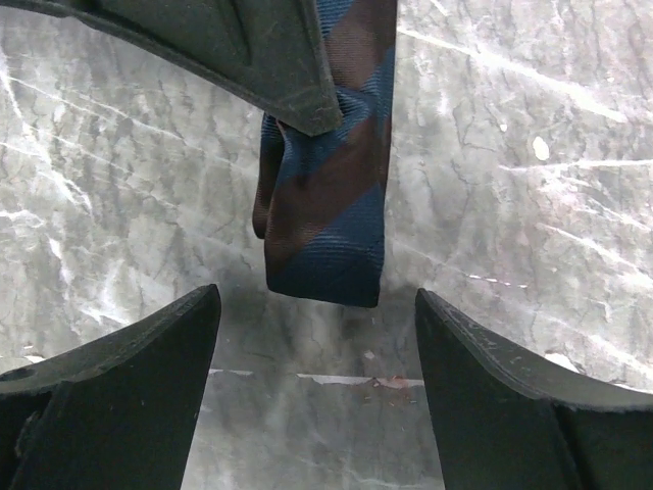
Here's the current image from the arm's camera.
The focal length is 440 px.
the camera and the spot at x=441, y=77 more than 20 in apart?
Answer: nope
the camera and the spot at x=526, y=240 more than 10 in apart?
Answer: nope
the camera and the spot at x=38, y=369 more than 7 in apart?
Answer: nope
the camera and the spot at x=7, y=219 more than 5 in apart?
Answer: yep
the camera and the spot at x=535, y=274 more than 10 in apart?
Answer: nope
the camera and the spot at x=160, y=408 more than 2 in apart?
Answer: yep
